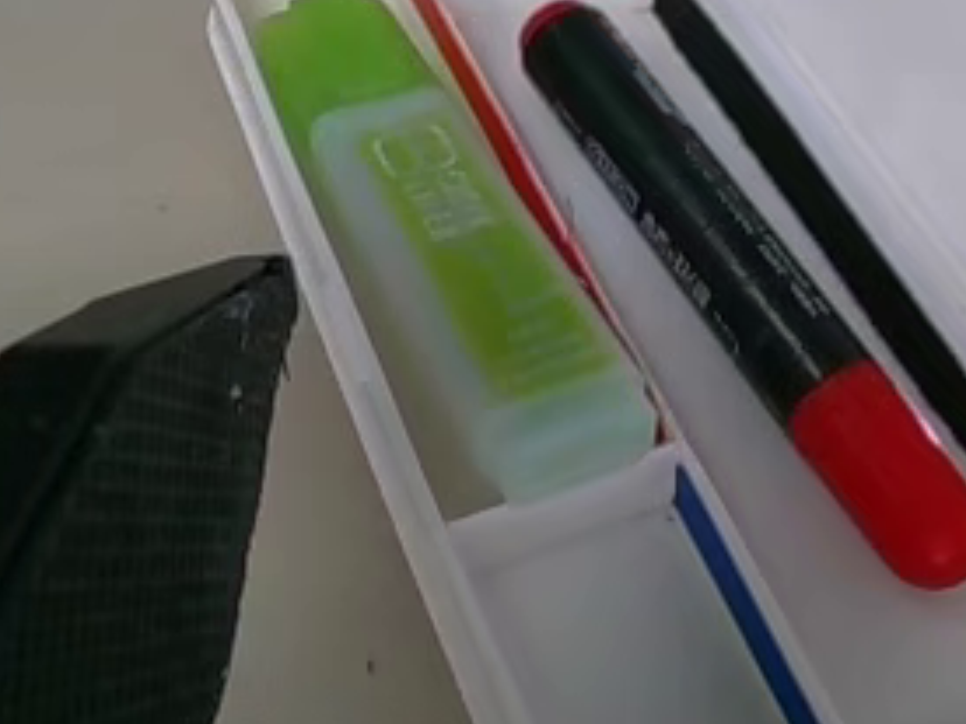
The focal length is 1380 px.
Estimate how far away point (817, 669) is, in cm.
19.7
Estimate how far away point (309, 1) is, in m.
0.255
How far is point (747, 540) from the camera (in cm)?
21.1
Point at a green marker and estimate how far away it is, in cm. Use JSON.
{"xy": [516, 375], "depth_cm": 20.2}
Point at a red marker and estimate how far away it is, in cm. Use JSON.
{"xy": [750, 288], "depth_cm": 22.7}
